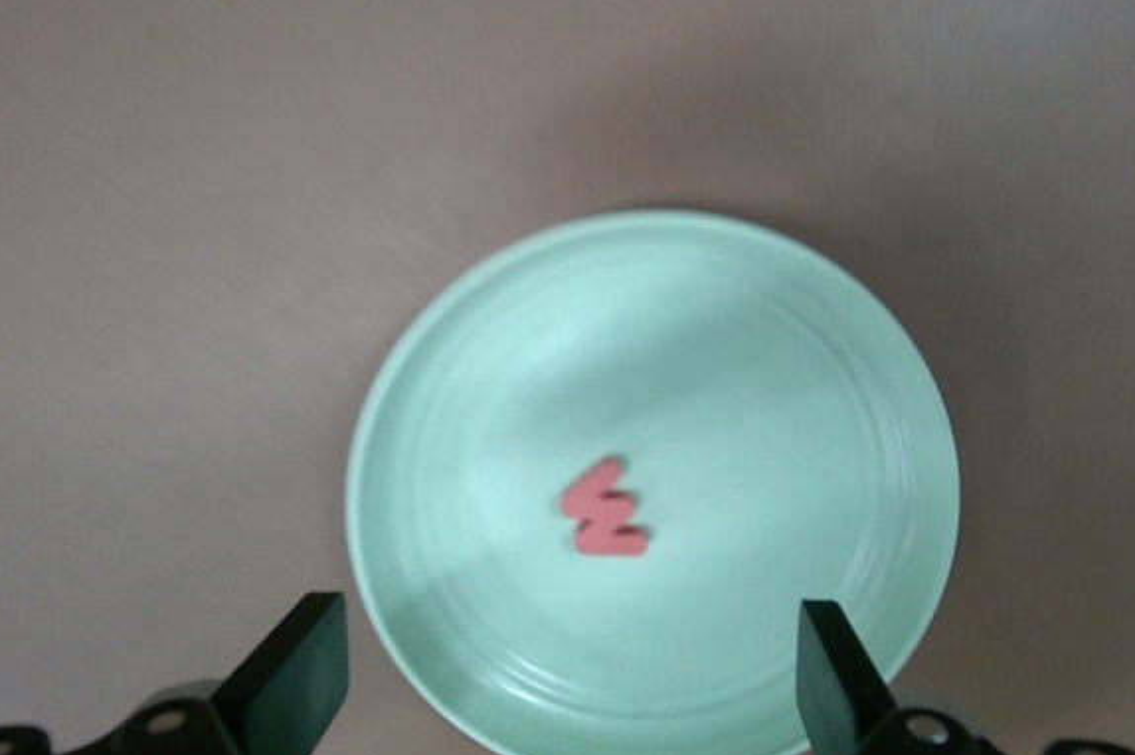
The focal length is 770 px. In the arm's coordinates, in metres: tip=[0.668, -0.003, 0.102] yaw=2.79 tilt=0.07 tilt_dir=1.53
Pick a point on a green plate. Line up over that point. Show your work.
Green plate: at (693, 348)
Where the gripper would land: (586, 484)
Error right in the image: about 0.036 m
Error up in the image: about 0.046 m
Image right, in the arm's axes = (cos(yaw), sin(yaw)) = (cos(2.79), sin(2.79)) = (-0.939, 0.344)
Image up, in the arm's axes = (-sin(yaw), cos(yaw)) = (-0.344, -0.939)
Move = error right * image right + error up * image up = 0.036 * (-0.939, 0.344) + 0.046 * (-0.344, -0.939) = (-0.050, -0.031) m
Target = tip + move = (0.668, -0.003) + (-0.050, -0.031) = (0.618, -0.034) m
Length of the move = sqrt((-0.050)^2 + (-0.031)^2) = 0.059 m
Lined up to begin with (within 0.02 m)? 0.059 >= 0.02, so no
